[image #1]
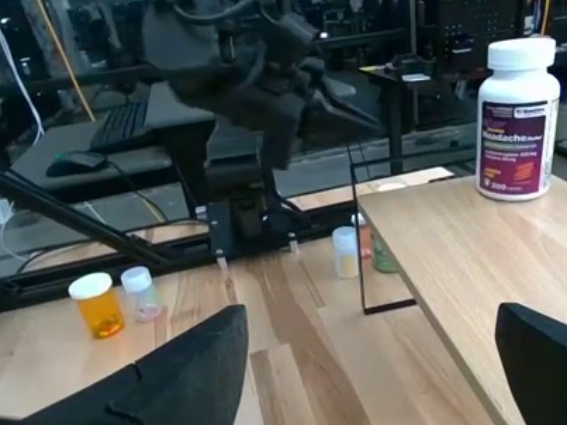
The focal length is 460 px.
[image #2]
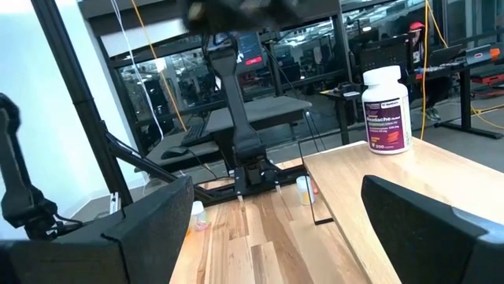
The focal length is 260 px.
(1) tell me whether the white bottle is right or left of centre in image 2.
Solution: right
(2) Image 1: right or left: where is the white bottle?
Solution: right
